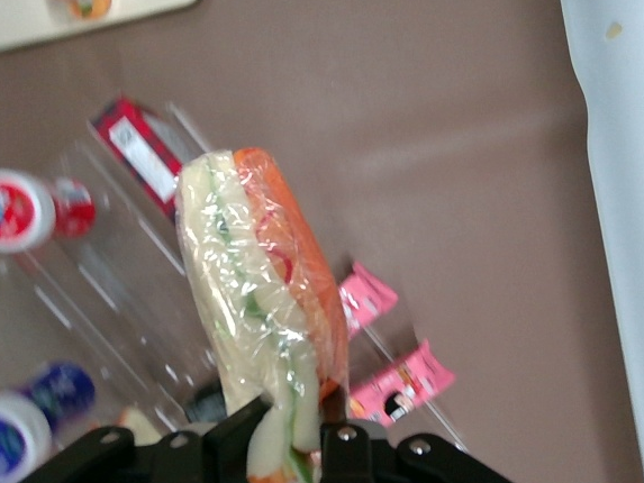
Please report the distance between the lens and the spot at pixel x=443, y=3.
484 mm.
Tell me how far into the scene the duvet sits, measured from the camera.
Can't see any duvet.
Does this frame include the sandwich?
Yes.
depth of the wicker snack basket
Not in the image.
